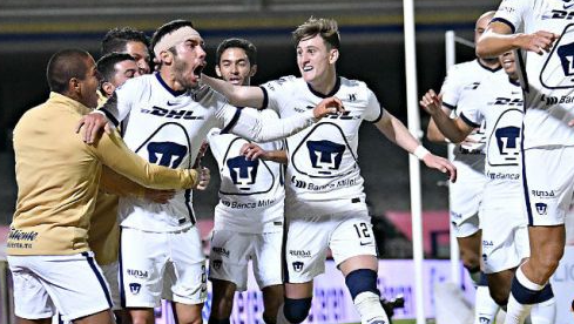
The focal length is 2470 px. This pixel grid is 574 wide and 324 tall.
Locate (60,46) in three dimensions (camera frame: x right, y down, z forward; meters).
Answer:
(-4.21, -2.15, 45.90)

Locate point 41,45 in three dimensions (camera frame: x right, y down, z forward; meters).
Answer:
(-4.56, -2.17, 45.99)

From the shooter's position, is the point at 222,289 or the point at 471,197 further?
the point at 471,197

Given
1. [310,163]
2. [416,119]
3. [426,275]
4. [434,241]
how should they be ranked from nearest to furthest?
[310,163] < [416,119] < [426,275] < [434,241]

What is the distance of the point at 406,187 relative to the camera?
153ft

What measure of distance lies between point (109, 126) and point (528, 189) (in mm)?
2901

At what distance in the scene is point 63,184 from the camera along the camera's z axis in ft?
41.9

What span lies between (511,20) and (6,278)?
1360cm

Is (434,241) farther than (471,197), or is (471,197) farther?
(434,241)

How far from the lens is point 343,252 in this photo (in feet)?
51.4

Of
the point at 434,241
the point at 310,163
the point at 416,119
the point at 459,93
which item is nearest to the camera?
the point at 310,163

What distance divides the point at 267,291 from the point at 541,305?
193 cm

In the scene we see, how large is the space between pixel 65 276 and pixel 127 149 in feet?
2.92

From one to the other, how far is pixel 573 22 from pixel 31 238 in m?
3.62

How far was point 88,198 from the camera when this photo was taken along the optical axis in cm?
1302

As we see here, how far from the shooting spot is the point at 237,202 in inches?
683

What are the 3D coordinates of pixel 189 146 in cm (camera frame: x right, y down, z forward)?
(-58, -9, 1460)

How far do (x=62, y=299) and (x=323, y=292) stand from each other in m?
22.8

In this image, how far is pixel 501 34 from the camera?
13790 mm

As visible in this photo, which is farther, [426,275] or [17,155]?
[426,275]

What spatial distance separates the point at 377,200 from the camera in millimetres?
46236

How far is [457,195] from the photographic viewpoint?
2205 centimetres

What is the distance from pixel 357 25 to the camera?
47.6m
